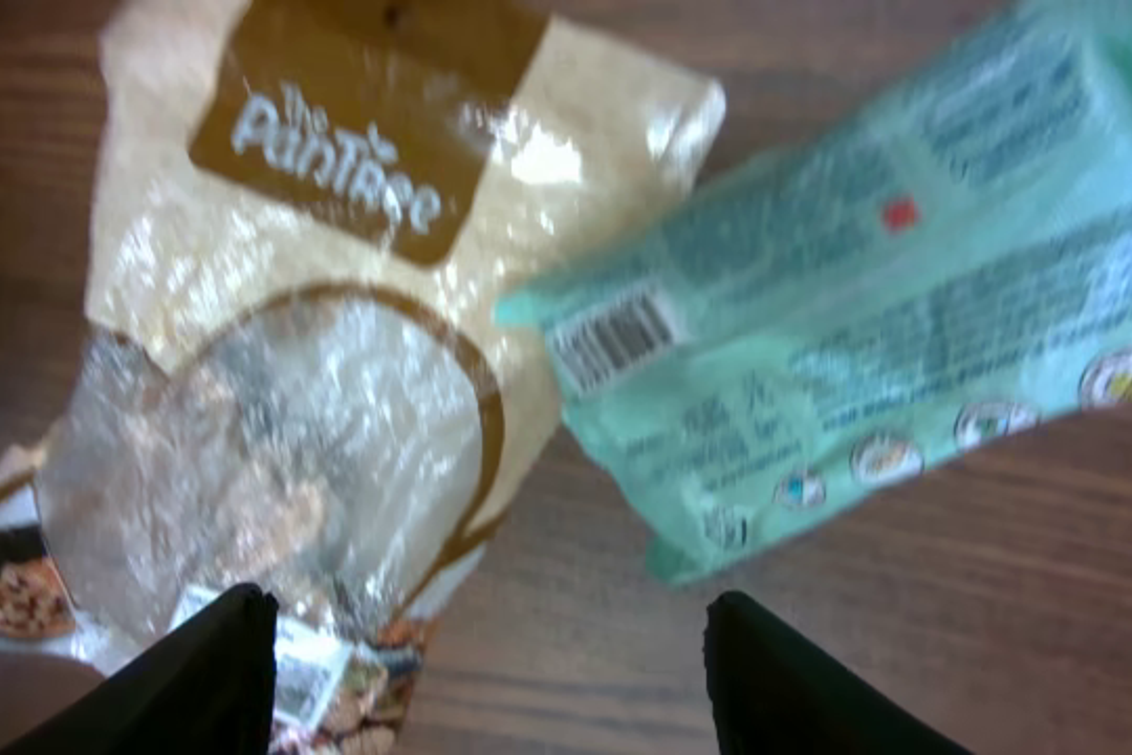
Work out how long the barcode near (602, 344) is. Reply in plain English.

I make the barcode near (602, 344) about 0.026 m.

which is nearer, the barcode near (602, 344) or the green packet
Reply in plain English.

It's the green packet.

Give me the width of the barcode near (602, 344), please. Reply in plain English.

Around 0.015 m across.

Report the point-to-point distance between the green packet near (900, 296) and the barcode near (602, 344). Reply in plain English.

My estimate is 0.058 m.

